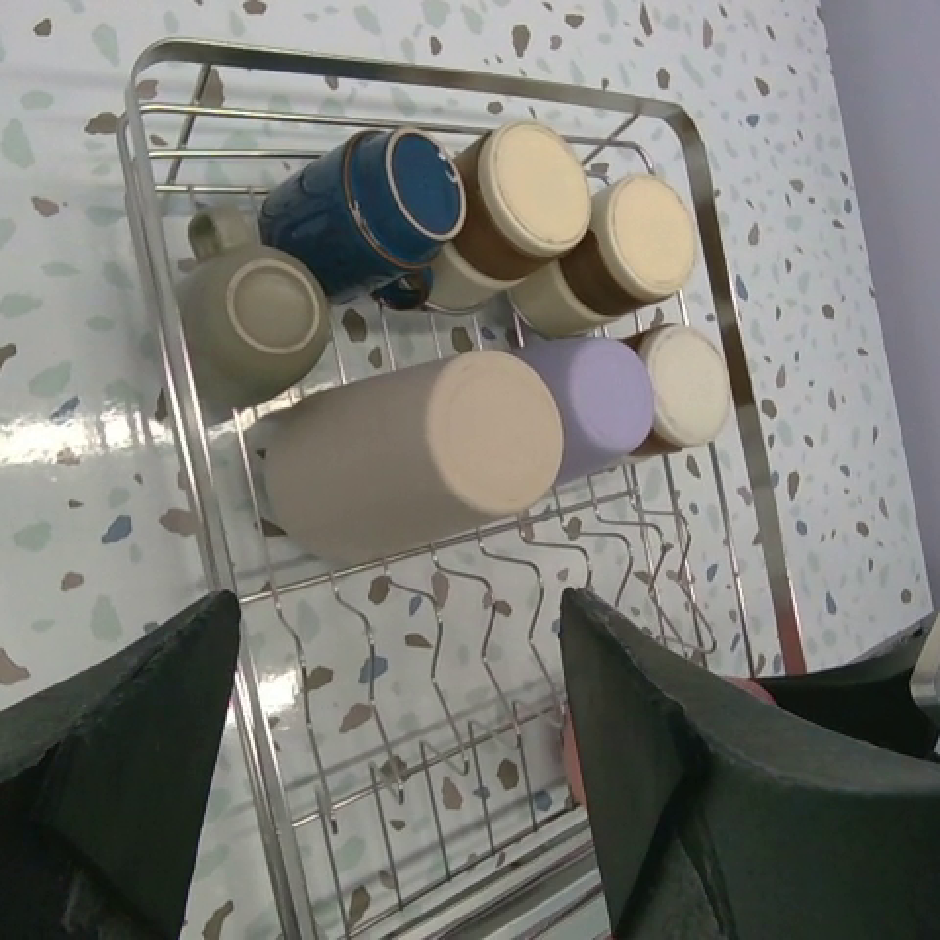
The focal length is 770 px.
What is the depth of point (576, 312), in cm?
42.3
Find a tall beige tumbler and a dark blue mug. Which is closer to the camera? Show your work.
Tall beige tumbler: pixel (388, 465), depth: about 27.3 cm
Dark blue mug: pixel (367, 214), depth: about 31.8 cm
Depths: 27.3 < 31.8
Closer: tall beige tumbler
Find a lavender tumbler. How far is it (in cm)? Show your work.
Location: (598, 382)
Opposite edges: (574, 340), (613, 463)
Span in pixels = sqrt((613 - 574)^2 + (463 - 340)^2) = 129 px
Real span: about 5.7 cm
Distance from the camera = focal length * real span / span in pixels = 770 * 5.7 / 129 = 34.0 cm
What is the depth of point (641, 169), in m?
0.56
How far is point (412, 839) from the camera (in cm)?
41.3
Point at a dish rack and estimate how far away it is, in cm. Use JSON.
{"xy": [427, 768], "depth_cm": 42.2}
